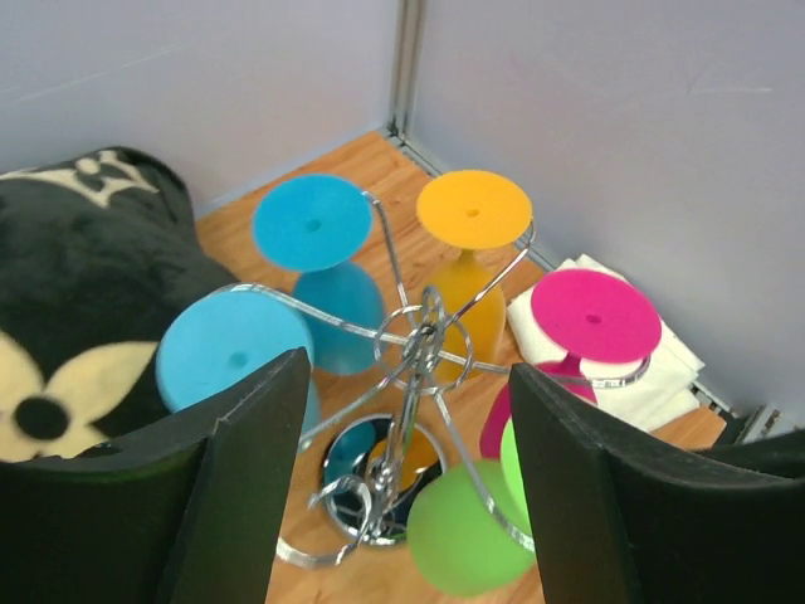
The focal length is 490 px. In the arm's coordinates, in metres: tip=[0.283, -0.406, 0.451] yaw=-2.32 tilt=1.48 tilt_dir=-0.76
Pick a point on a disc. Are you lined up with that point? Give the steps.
Disc: pixel (471, 208)
Where the gripper would land, going straight down: (365, 564)
Gap right in the image ≈ 0.048 m
Gap up in the image ≈ 0.172 m
Image right, in the arm's axes = (cos(yaw), sin(yaw)) = (cos(-2.32), sin(-2.32)) = (-0.681, -0.732)
Image up, in the arm's axes = (-sin(yaw), cos(yaw)) = (0.732, -0.681)
Move = gap right · image right + gap up · image up = 0.048 · (-0.681, -0.732) + 0.172 · (0.732, -0.681) = (0.093, -0.152) m
Goal = tip + move = (0.283, -0.406) + (0.093, -0.152) = (0.376, -0.558) m
Length of the move = √(0.093² + (-0.152)²) = 0.178 m
Lined up (within 0.02 m)? 0.178 ≥ 0.02, so no
